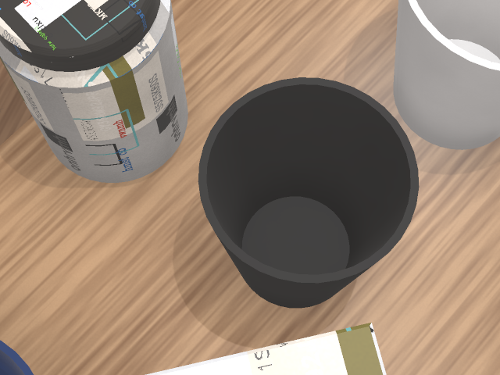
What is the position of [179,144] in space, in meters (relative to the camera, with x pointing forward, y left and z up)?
(0.405, 0.034, 0.021)

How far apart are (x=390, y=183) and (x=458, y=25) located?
130mm

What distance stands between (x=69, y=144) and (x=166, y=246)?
0.224 ft

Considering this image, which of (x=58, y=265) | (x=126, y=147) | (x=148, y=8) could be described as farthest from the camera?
(x=58, y=265)

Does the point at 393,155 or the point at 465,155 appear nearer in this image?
the point at 393,155

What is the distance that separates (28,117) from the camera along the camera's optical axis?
1.376 ft

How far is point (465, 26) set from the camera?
1.378 ft

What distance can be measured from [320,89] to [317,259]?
3.87 inches

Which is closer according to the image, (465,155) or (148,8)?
(148,8)

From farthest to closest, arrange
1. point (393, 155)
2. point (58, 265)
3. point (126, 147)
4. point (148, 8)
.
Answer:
point (58, 265)
point (126, 147)
point (393, 155)
point (148, 8)

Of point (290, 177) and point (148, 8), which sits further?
point (290, 177)

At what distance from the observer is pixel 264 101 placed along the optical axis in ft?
1.057

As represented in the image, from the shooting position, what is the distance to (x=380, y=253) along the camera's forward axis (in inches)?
11.63

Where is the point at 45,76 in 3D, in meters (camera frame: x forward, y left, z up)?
(0.308, 0.075, 0.040)

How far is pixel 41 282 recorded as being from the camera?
0.389 metres

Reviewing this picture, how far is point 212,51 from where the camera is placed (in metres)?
0.432

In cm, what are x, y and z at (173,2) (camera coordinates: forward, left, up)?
(44.2, 4.0, 9.7)

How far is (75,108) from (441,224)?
181 mm

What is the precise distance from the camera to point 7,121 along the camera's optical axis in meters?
0.419

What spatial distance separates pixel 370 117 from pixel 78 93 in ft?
0.361

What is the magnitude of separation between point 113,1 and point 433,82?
0.137 m

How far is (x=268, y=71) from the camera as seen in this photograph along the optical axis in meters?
0.428

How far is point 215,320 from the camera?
15.08 inches
